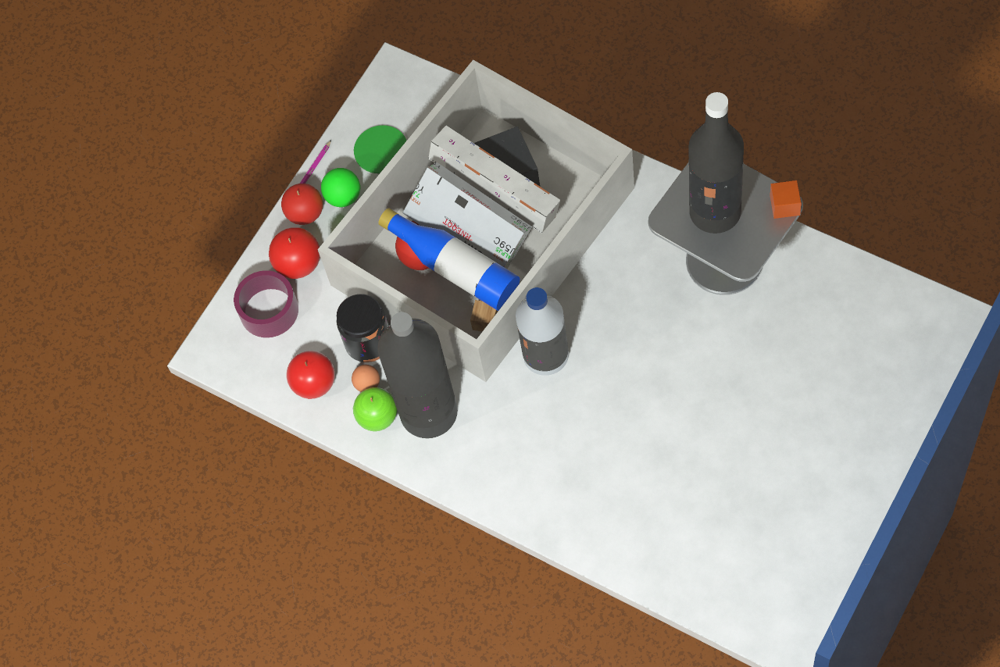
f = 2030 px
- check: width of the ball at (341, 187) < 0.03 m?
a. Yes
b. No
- b.
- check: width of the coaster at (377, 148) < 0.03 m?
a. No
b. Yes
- a.
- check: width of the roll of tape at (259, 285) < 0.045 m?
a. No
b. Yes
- a.
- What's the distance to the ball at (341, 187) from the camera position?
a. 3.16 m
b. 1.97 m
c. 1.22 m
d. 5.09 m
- a.
